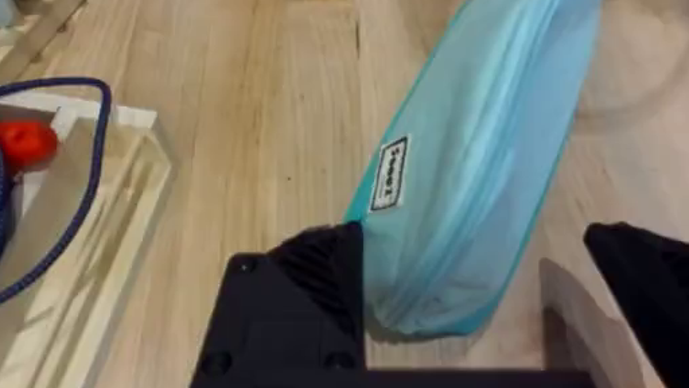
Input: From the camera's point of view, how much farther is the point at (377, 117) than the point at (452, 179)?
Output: ~12.3 cm
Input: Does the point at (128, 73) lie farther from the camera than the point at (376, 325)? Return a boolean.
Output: true
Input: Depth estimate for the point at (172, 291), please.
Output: ~23.0 cm
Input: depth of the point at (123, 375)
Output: ~21.2 cm
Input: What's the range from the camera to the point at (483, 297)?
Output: ~19.5 cm
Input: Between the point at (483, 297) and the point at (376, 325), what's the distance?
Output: ~5.4 cm
